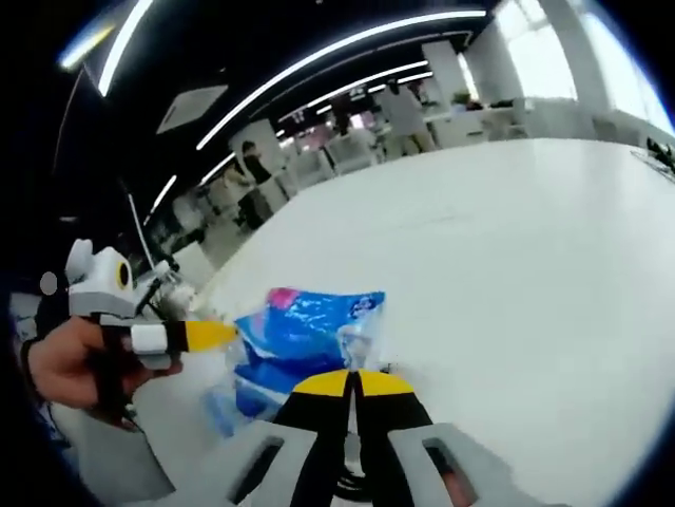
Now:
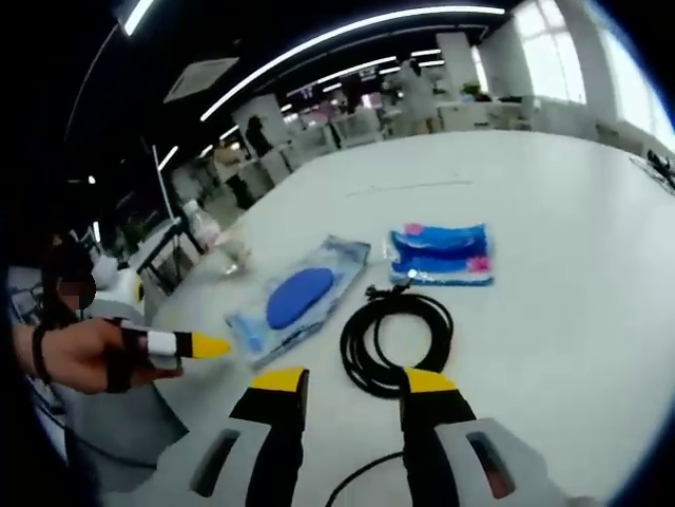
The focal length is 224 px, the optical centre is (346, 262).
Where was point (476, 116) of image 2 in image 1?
[468, 126]
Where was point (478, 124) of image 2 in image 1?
[471, 133]
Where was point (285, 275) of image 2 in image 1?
hidden
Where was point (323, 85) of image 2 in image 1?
[314, 107]
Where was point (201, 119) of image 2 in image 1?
[197, 148]
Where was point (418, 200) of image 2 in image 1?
[401, 247]
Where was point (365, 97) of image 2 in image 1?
[355, 118]
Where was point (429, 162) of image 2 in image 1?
[419, 191]
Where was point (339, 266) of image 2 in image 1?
hidden
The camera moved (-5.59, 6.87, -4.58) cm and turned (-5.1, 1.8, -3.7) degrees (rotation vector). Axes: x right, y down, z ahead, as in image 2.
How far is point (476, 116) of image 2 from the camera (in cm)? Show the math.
Same point in image 1: (468, 126)
Lens distortion: too large to triangulate
Estimated depth ~ 216.7 cm
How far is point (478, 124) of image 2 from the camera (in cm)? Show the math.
Same point in image 1: (471, 133)
Lens distortion: too large to triangulate
Estimated depth ~ 222.2 cm
